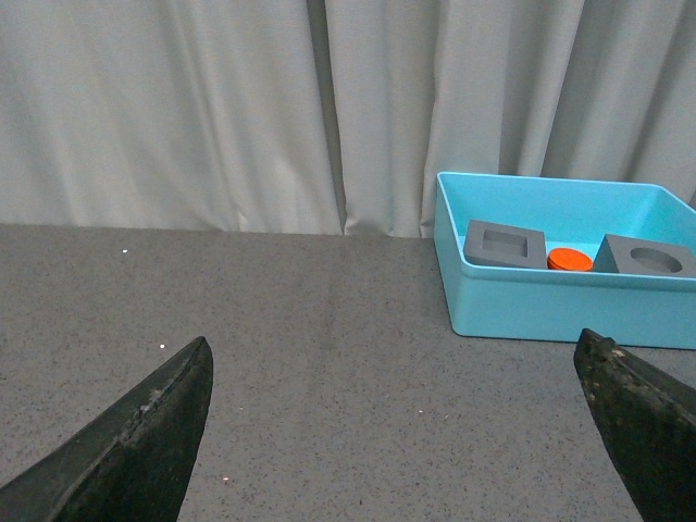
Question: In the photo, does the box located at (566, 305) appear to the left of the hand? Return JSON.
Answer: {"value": false}

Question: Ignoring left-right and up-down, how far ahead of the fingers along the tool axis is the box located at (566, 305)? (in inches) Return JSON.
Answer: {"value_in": 11.3}

